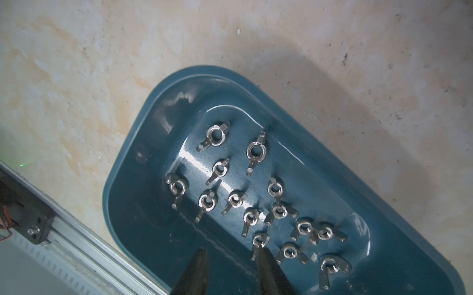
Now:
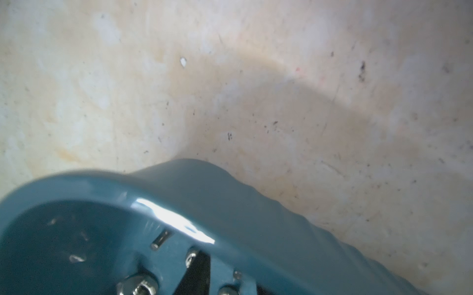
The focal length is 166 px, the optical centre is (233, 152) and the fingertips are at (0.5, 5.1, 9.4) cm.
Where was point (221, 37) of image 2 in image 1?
[266, 21]
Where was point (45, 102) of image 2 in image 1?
[134, 40]
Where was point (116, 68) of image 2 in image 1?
[192, 27]
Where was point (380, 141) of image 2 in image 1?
[348, 104]
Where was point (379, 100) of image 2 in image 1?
[351, 78]
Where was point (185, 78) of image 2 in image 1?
[237, 42]
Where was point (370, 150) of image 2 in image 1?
[341, 109]
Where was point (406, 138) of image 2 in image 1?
[362, 104]
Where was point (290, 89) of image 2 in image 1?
[301, 62]
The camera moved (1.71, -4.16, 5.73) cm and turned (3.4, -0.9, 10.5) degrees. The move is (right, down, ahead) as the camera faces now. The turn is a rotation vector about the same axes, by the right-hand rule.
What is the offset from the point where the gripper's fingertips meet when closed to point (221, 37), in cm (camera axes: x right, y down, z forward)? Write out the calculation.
In image 1: (266, 21)
Lens distortion: small
Corrected for the turn = (266, 21) rotated by (-3.4, 0.9, -10.5) degrees = (245, 32)
Parallax in x = 245 - 221 = 24 px
Pixels from centre = 245 - 233 = 12 px
Depth = (focal length · move right - pixels from centre · move ahead) / parallax = (166 · 1.71 - 12 · 5.73) / 24 = (283.86 - 68.76) / 24 = 215.1 / 24 = 9.0 cm
Right of the camera ≈ -0.6 cm
Down from the camera ≈ -5.8 cm
From the fingertips = (right, down, depth) - fingertips = (-0.6, -5.8, 9.0) - (0.5, 5.1, 9.4) = (-1.1, -10.9, -0.4) cm
Between the fingers? no
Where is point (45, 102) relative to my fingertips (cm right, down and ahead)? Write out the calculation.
In image 1: (134, 40)
Lens distortion: small
Corrected for the turn = (134, 40) rotated by (-3.4, 0.9, -10.5) degrees = (124, 73)
Parallax in x = 124 - 45 = 79 px
Pixels from centre = 124 - 233 = -109 px
Depth = (focal length · move right - pixels from centre · move ahead) / parallax = (166 · 1.71 - (-109) · 5.73) / 79 = (283.86 - (-624.57)) / 79 = 908.43 / 79 = 11.5 cm
Right of the camera ≈ -13.1 cm
Down from the camera ≈ -3.3 cm
From the fingertips = (right, down, depth) - fingertips = (-13.1, -3.3, 11.5) - (0.5, 5.1, 9.4) = (-13.6, -8.4, 2.1) cm
Between the fingers? no
